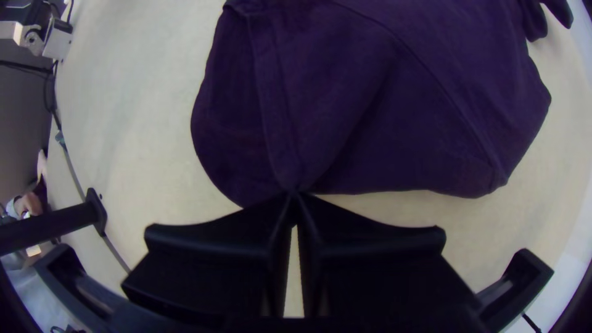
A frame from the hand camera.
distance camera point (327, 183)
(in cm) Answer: Maybe 11.7 cm.
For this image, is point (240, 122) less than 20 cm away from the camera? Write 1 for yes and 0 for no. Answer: 1
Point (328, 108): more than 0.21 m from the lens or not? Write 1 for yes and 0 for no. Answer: 0
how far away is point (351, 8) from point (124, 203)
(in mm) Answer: My estimate is 250 mm.
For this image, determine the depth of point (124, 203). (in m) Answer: Maybe 0.149 m.
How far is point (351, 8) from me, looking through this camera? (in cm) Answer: Roughly 11.1 cm from the viewpoint.
